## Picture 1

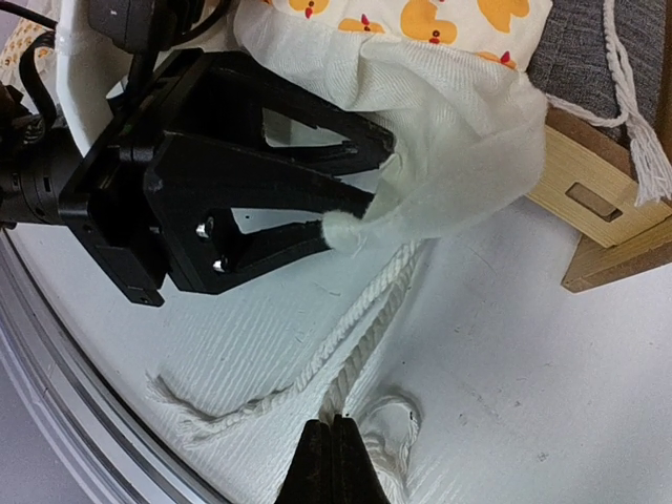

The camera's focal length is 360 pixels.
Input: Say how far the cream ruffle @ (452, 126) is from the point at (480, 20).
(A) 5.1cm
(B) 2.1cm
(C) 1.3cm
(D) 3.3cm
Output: (D)
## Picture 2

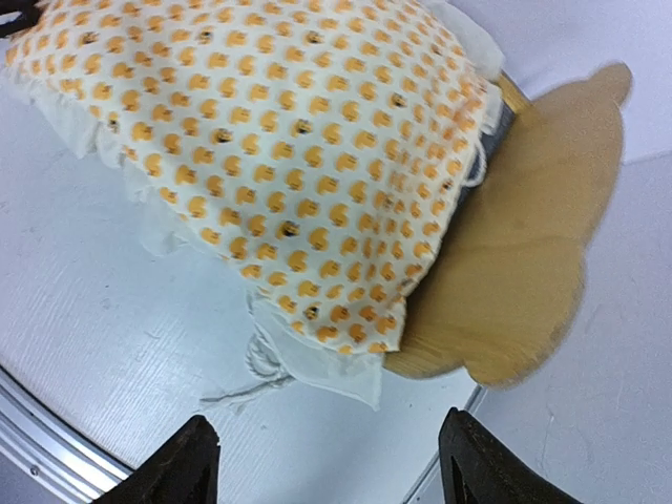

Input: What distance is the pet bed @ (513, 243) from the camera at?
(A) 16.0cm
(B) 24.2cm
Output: (B)
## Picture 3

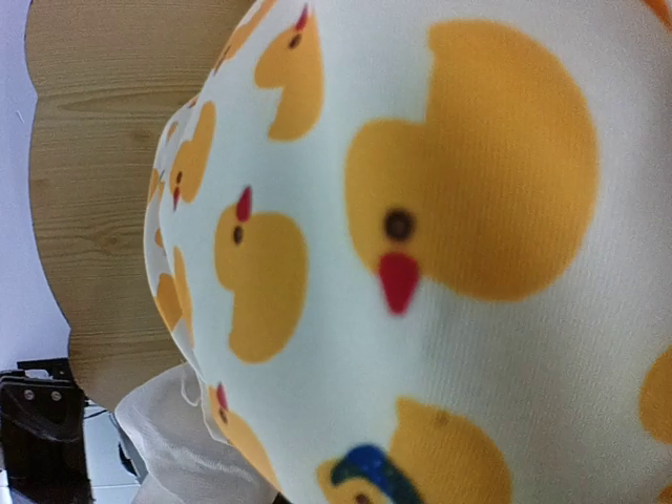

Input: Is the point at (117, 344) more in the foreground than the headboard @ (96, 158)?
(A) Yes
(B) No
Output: (B)
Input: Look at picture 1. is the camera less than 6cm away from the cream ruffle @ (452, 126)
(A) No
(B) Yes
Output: (A)
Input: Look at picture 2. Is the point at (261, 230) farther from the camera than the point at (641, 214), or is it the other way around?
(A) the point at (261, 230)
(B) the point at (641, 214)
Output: (B)
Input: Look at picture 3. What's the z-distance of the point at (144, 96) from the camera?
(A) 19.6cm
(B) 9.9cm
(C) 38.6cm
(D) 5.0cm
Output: (A)
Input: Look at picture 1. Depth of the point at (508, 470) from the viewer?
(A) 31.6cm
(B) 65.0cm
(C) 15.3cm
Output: (C)
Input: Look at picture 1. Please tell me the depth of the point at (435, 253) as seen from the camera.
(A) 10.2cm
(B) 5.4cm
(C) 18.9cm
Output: (C)
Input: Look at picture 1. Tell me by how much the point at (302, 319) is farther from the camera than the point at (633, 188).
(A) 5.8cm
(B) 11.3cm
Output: (B)
